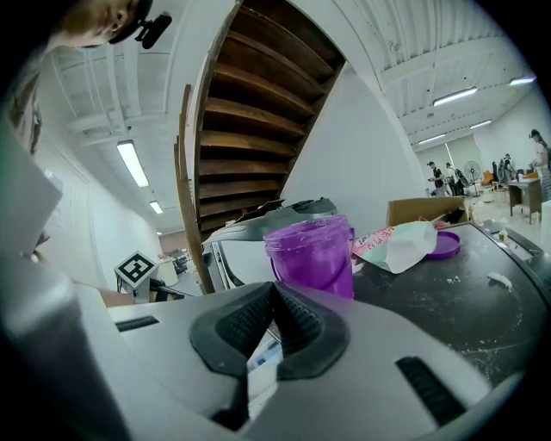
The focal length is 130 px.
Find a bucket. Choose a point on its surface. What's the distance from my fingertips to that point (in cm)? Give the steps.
Where the fingertips would meet: pixel (268, 279), depth ≈ 10.7 cm
Bucket: pixel (311, 253), depth ≈ 17.9 cm
Forward = object depth − fingertip depth = 17.9 − 10.7 = 7.2 cm
Right of the fingertips ≈ 5.6 cm
Down from the fingertips ≈ -0.2 cm
Total distance = √(forward² + right² + down²) = √(7.2² + 5.6² + (-0.2)²) = 9.1 cm
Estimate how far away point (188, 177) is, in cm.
140.5
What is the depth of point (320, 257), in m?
0.180
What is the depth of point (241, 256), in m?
0.558
